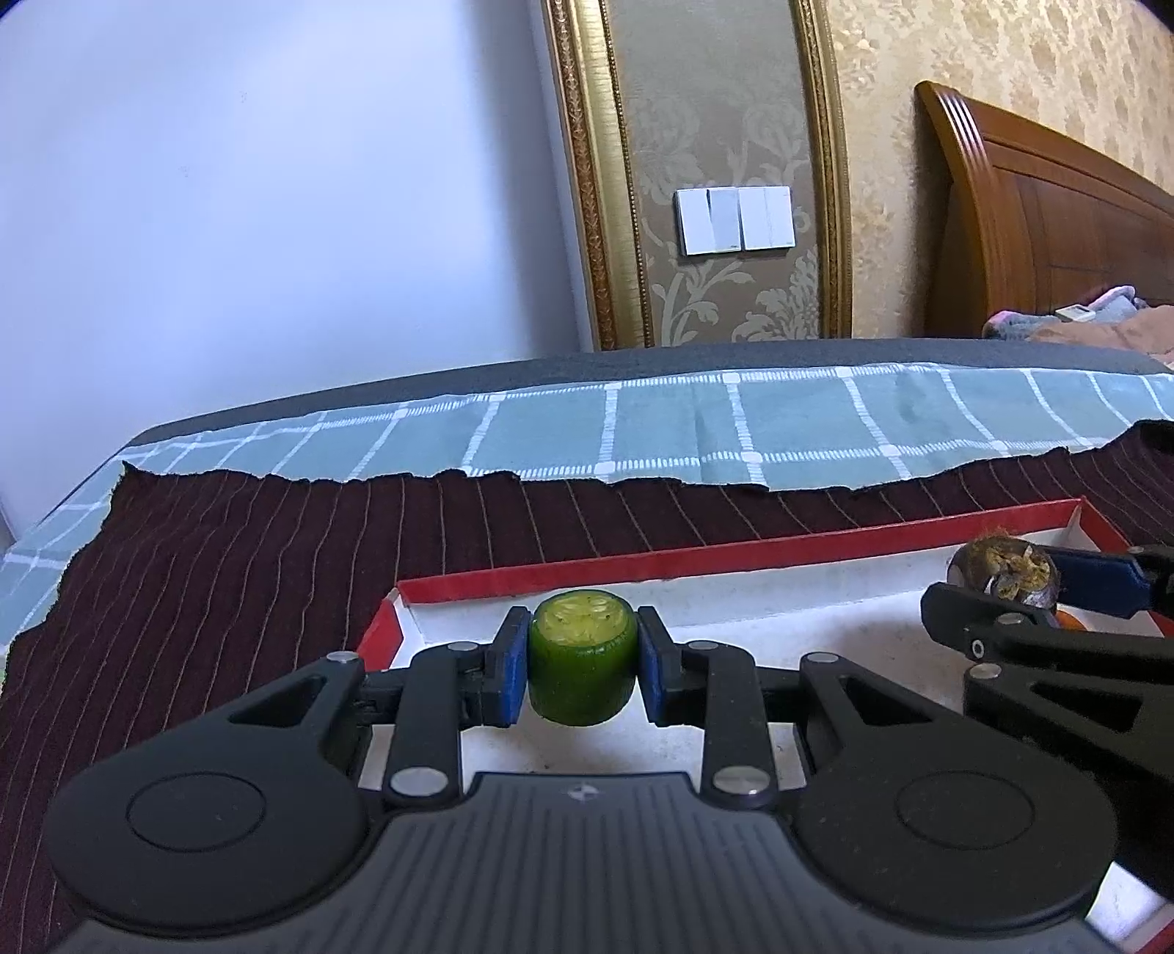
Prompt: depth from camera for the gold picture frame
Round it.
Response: It's about 53 centimetres away.

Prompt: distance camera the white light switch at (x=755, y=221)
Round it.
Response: About 66 centimetres from the camera.

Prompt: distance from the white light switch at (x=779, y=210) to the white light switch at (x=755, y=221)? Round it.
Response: I'd say 5 centimetres.

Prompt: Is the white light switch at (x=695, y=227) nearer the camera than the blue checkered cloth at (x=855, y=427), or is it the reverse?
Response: Closer: the blue checkered cloth

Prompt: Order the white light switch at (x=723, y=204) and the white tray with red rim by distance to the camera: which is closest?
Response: Should be the white tray with red rim.

